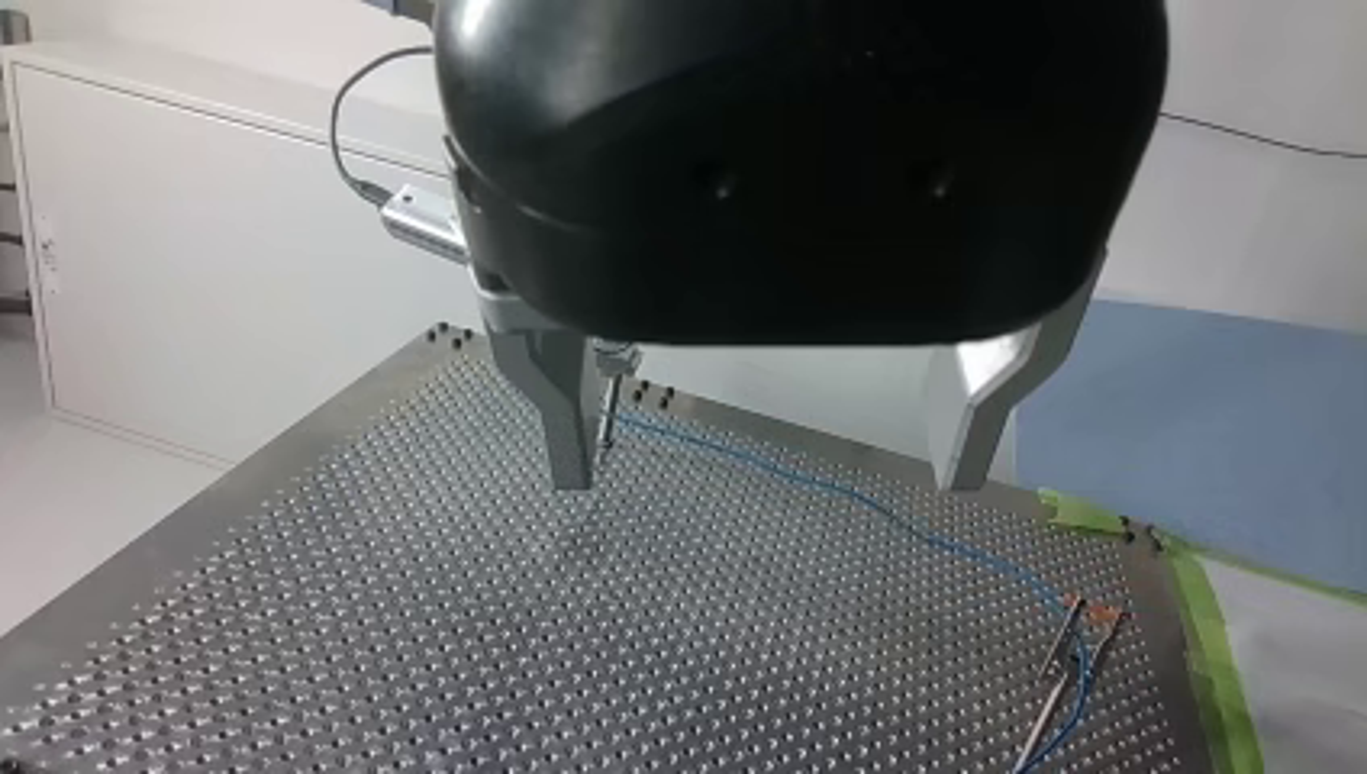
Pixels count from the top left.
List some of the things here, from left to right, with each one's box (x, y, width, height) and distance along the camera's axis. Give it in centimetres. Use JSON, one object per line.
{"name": "white cabinet", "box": [13, 61, 464, 403], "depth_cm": 171.0}
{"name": "metal rod", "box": [596, 374, 26, 78], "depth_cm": 93.4}
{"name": "blue cable", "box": [619, 413, 471, 361], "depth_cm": 88.4}
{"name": "blue board", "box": [1019, 303, 348, 287], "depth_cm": 116.4}
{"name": "green tape", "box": [1038, 490, 90, 45], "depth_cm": 102.2}
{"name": "green tape", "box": [1167, 542, 97, 232], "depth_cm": 76.9}

